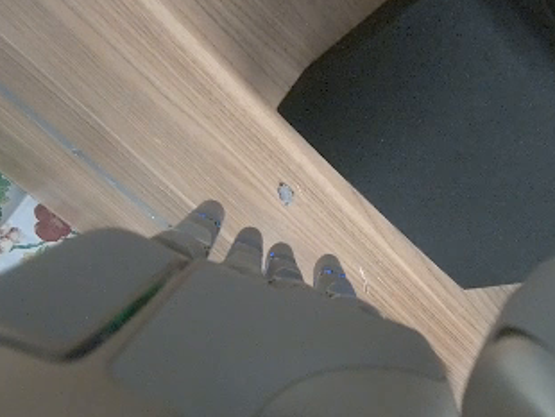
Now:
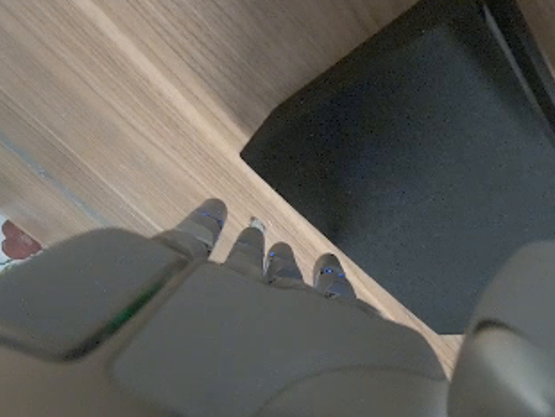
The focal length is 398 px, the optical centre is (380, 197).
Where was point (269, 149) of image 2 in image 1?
[302, 107]
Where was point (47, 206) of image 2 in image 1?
[79, 187]
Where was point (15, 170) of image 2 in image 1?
[49, 152]
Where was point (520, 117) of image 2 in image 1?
[549, 51]
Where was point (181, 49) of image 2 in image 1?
[217, 14]
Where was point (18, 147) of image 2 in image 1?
[54, 127]
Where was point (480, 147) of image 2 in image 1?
[510, 85]
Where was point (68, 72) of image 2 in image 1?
[106, 46]
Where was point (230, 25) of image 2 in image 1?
out of view
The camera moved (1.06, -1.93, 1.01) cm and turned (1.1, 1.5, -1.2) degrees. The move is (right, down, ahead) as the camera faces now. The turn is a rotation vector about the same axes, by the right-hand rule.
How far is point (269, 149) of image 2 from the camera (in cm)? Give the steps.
Same point in image 1: (302, 107)
Lens distortion: small, but non-square pixels can throw off triangulation
Depth by eye ≈ 18.7 cm
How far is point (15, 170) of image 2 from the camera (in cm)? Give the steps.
Same point in image 1: (49, 152)
Lens distortion: small
Without the rotation = (49, 152) rotated by (-1.1, -1.5, 1.2) degrees = (33, 152)
Shift in x = 33 − 15 = 18 px
Pixels from centre = 33 − 380 = -347 px
Depth = (focal length × move right − pixels from centre × move ahead) ÷ shift = (398 × 1.06 − (-347) × 1.01) ÷ 18 = (421.88 − (-350.47)) ÷ 18 = 772.35 ÷ 18 = 42.9 cm
